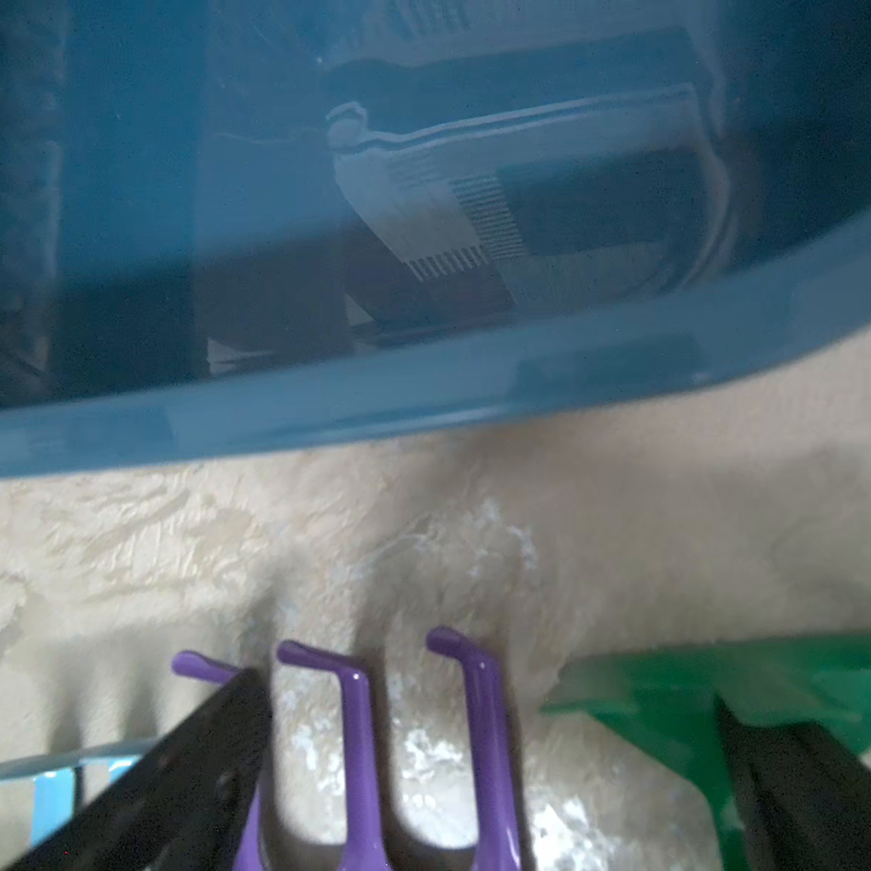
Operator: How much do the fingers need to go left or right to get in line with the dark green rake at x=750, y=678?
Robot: right 4.7 centimeters
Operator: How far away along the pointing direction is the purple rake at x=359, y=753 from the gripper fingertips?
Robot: ~0.9 centimeters
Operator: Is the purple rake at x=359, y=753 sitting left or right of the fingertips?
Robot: left
